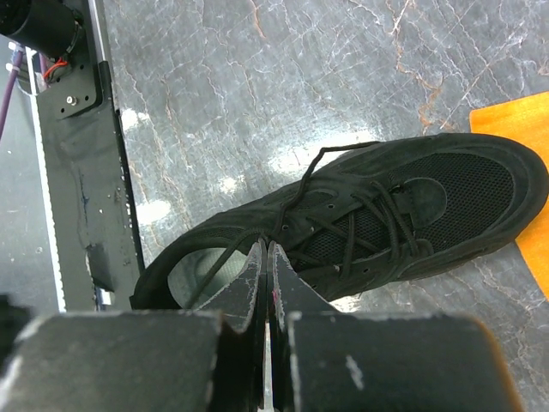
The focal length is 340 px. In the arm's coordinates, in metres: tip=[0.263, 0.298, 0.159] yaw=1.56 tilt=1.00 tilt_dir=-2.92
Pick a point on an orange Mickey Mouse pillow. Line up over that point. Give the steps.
Orange Mickey Mouse pillow: pixel (515, 120)
Going straight down, the gripper lands at: (294, 249)
Error right in the picture ≈ 0.140 m
Error up in the picture ≈ 0.089 m
Picture right, in the arm's axes = (cos(yaw), sin(yaw)) = (cos(1.56), sin(1.56)) = (0.011, 1.000)
Picture up, in the arm's axes = (-sin(yaw), cos(yaw)) = (-1.000, 0.011)
Move = error right × picture right + error up × picture up = 0.140 × (0.011, 1.000) + 0.089 × (-1.000, 0.011) = (-0.087, 0.141) m
Target = tip + move = (0.263, 0.298) + (-0.087, 0.141) = (0.176, 0.439) m
Distance to move = √((-0.087)² + 0.141²) = 0.166 m
Lined up before moving (within 0.02 m)? 0.166 ≥ 0.02, so no
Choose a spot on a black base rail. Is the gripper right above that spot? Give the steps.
Black base rail: pixel (73, 154)
Going straight down, the gripper lands at: (294, 249)
Error right in the picture ≈ -0.302 m
Error up in the picture ≈ 0.108 m
Picture right, in the arm's axes = (cos(yaw), sin(yaw)) = (cos(1.56), sin(1.56)) = (0.011, 1.000)
Picture up, in the arm's axes = (-sin(yaw), cos(yaw)) = (-1.000, 0.011)
Move = error right × picture right + error up × picture up = -0.302 × (0.011, 1.000) + 0.108 × (-1.000, 0.011) = (-0.111, -0.301) m
Target = tip + move = (0.263, 0.298) + (-0.111, -0.301) = (0.152, -0.003) m
Distance to move = √((-0.111)² + (-0.301)²) = 0.321 m
Lined up (within 0.02 m)? 0.321 ≥ 0.02, so no
